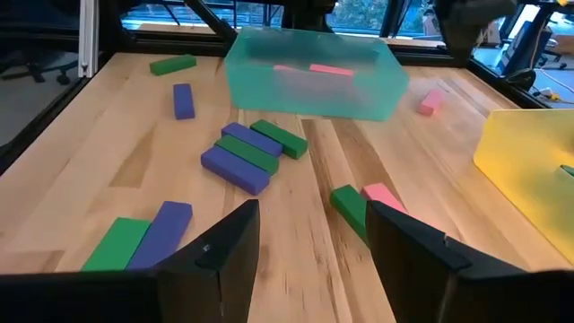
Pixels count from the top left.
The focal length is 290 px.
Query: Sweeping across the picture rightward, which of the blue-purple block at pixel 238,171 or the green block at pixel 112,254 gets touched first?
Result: the green block
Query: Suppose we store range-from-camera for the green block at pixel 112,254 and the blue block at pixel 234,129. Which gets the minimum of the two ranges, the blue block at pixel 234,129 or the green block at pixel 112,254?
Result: the green block
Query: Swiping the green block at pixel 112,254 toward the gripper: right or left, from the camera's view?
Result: right
